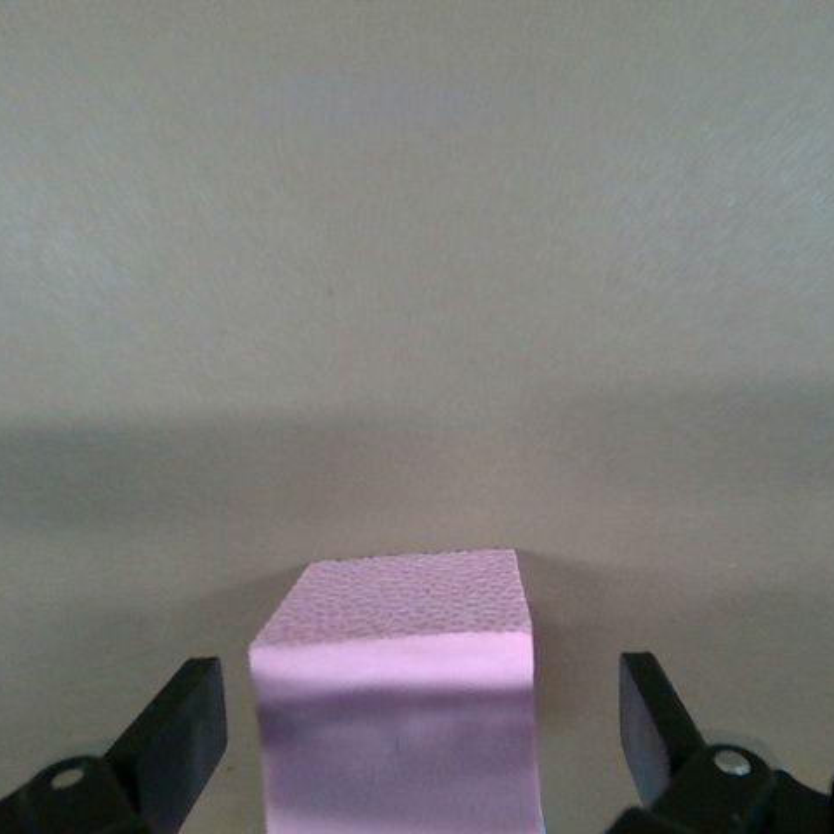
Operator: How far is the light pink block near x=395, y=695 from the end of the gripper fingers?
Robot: 3.1 centimeters
